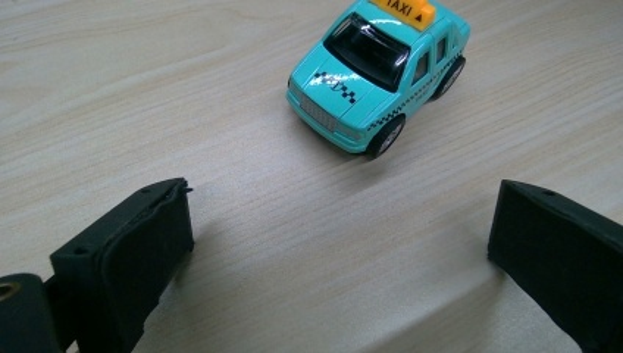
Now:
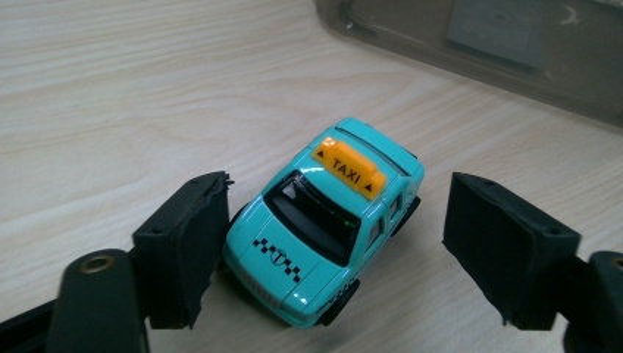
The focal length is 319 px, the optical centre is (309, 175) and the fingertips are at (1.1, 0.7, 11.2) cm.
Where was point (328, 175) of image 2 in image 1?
[382, 13]
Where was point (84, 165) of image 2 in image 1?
[176, 39]
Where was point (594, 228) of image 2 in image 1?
out of view
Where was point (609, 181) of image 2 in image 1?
out of view
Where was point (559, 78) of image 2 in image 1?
out of view
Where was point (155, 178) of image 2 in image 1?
[235, 45]
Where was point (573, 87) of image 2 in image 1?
out of view
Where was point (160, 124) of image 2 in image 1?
[235, 7]
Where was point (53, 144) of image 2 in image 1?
[149, 25]
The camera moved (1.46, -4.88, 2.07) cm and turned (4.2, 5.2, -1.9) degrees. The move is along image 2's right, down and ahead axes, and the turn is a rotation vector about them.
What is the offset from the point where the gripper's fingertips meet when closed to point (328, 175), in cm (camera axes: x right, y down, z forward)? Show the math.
Same point in image 1: (382, 13)
Lens distortion: small
With the camera's turn undone = (382, 13) rotated by (-4.2, -5.2, 1.9) degrees = (355, 46)
Disparity in y = 46 - 175 = -129 px
Pixels from centre = 46 - 175 = -129 px
Depth = (focal length * move down - pixels from centre * move ahead) / disparity = (319 * (-4.88) - (-129) * 2.07) / (-129) = (-1556.72 - (-267.03)) / (-129) = -1289.69 / (-129) = 10.0 cm
Right of the camera = (x - centre x) * depth / focal length = (328 - 309) * 10.0 / 319 = 0.6 cm
Down from the camera = (y - centre y) * depth / focal length = (175 - 175) * 10.0 / 319 = 0.0 cm
From the fingertips = (right, down, depth) - fingertips = (0.6, 0.0, 10.0) - (1.1, 0.7, 11.2) = (-0.5, -0.7, -1.2) cm
Is that point where the fingertips would close? maybe
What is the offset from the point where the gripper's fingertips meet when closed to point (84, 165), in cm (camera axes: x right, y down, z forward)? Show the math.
Same point in image 1: (176, 39)
Lens distortion: small
With the camera's turn undone = (176, 39) rotated by (-4.2, -5.2, 1.9) degrees = (149, 56)
Disparity in y = 56 - 165 = -109 px
Pixels from centre = 56 - 175 = -119 px
Depth = (focal length * move down - pixels from centre * move ahead) / disparity = (319 * (-4.88) - (-119) * 2.07) / (-109) = (-1556.72 - (-246.33)) / (-109) = -1310.39 / (-109) = 12.0 cm
Right of the camera = (x - centre x) * depth / focal length = (84 - 309) * 12.0 / 319 = -8.5 cm
Down from the camera = (y - centre y) * depth / focal length = (165 - 175) * 12.0 / 319 = -0.4 cm
From the fingertips = (right, down, depth) - fingertips = (-8.5, -0.4, 12.0) - (1.1, 0.7, 11.2) = (-9.6, -1.1, 0.8) cm
Is that point where the fingertips would close? no
